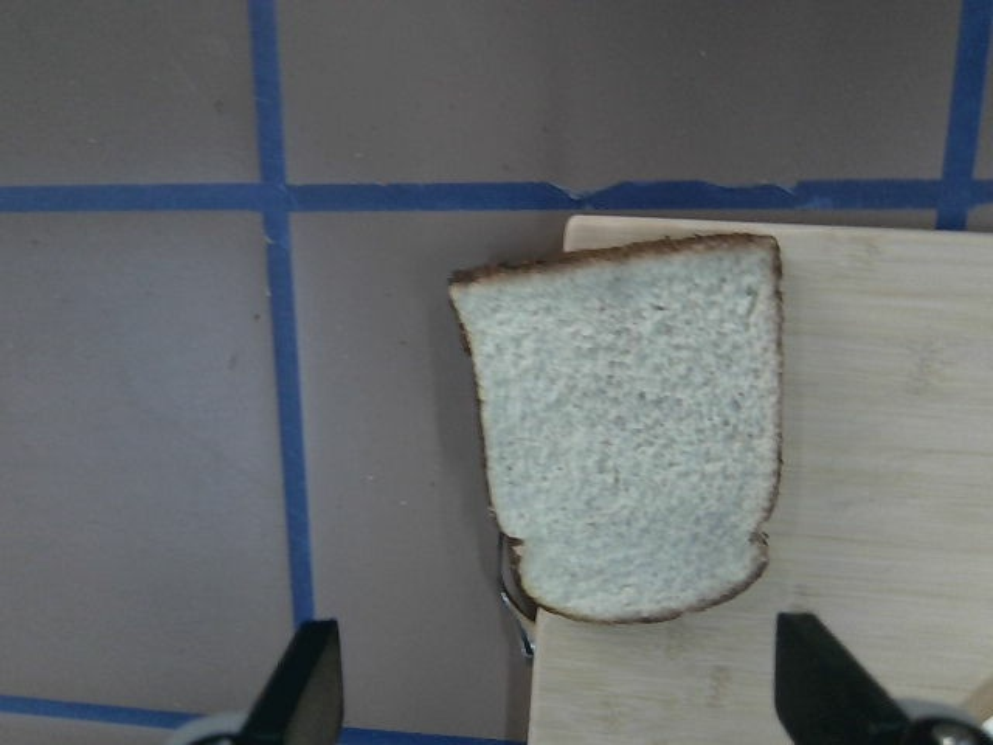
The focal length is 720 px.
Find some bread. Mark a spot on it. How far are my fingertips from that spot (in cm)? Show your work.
Where the fingertips would meet: pixel (552, 632), depth ≈ 16.0 cm
Bread: pixel (629, 363), depth ≈ 23.7 cm
Ahead = object depth - fingertip depth = 23.7 - 16.0 = 7.7 cm
Right of the fingertips ≈ 3.1 cm
Down from the fingertips ≈ -6.0 cm
Distance = sqrt(ahead^2 + right^2 + down^2) = sqrt(7.7^2 + 3.1^2 + (-6.0)^2) = 10.2 cm
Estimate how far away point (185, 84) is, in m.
0.26
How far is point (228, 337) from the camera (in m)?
0.28
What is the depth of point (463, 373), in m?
0.28
